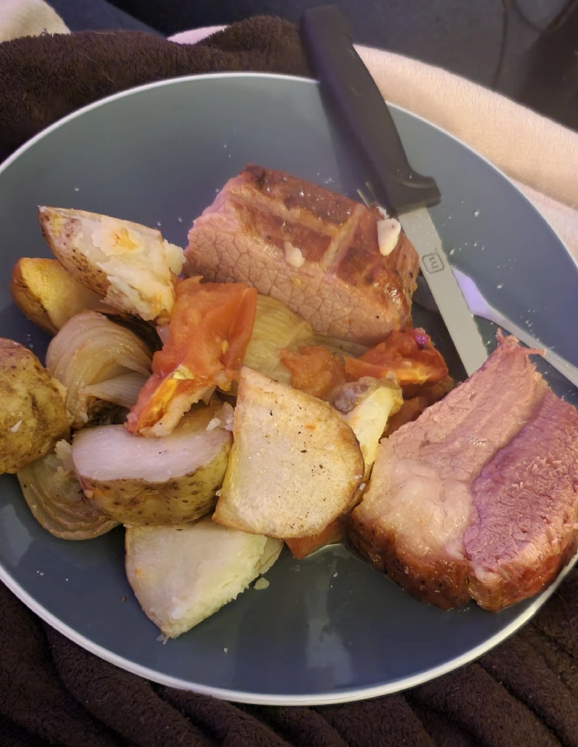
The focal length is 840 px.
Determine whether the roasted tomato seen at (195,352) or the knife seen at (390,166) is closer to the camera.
the roasted tomato
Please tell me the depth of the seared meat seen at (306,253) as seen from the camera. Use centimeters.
~36 centimeters
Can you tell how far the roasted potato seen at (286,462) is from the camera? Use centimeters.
~32 centimeters
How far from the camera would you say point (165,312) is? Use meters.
~0.34 meters
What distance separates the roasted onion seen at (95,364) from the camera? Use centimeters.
~34 centimeters
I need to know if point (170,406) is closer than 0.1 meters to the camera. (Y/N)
N
